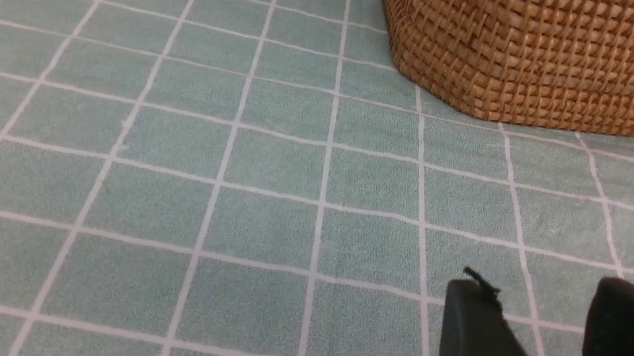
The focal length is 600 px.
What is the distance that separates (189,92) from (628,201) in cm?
23.7

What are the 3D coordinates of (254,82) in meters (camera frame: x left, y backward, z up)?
(0.034, -0.322, 0.052)

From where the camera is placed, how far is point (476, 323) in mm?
95

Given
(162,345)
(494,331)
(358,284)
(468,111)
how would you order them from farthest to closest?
(468,111) > (358,284) > (162,345) > (494,331)

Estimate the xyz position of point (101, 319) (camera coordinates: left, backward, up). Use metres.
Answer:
(0.075, -0.209, -0.050)

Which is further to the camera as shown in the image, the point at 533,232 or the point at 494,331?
the point at 533,232

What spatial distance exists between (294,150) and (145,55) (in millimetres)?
100

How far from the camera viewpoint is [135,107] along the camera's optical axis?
0.946 feet

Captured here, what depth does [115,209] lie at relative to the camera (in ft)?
0.800

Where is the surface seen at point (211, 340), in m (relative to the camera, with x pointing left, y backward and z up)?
(0.038, -0.212, -0.058)

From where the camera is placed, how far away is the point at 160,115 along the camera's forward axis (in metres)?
0.288

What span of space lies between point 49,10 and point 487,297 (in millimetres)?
307

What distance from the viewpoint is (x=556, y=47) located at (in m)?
0.306

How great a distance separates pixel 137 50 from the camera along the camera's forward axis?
32.0cm

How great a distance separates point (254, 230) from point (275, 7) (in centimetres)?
18.3

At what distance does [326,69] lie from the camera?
345 mm

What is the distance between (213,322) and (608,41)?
0.781 feet

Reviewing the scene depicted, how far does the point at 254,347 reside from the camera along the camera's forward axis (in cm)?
21.4

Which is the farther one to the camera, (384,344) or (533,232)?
(533,232)

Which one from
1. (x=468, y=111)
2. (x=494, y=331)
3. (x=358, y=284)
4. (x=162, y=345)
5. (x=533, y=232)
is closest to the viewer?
(x=494, y=331)

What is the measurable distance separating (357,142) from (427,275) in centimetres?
8.3

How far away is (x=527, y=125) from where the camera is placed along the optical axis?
346mm
